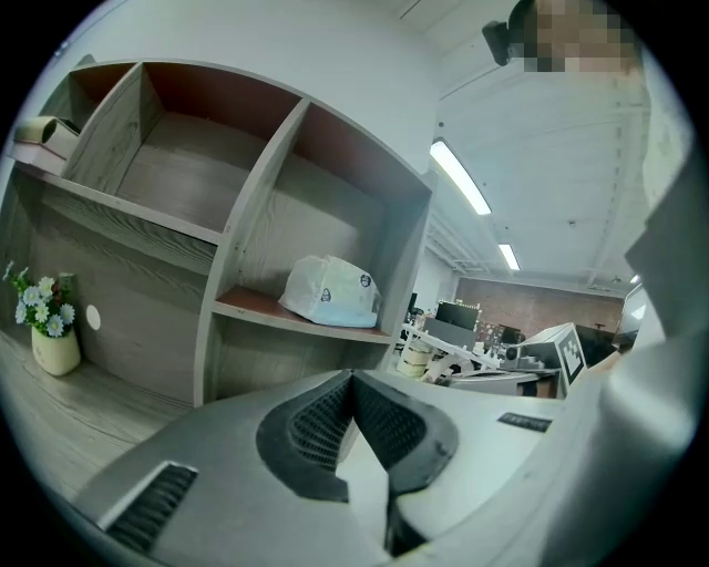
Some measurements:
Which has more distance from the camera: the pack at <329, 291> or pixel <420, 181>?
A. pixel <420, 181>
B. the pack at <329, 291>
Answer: A.
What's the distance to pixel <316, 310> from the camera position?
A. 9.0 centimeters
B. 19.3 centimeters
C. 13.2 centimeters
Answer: B.
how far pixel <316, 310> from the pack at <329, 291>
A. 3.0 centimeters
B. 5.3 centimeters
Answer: A.
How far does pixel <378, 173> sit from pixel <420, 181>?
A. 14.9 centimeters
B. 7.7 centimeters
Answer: B.
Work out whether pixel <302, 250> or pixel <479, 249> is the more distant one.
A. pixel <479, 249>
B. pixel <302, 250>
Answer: A.
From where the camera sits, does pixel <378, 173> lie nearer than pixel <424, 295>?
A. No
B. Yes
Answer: B.
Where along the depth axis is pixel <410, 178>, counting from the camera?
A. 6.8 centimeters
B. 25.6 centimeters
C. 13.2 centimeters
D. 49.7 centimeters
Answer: B.
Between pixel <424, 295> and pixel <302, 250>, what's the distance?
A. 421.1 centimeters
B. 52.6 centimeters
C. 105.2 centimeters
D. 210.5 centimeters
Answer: A.
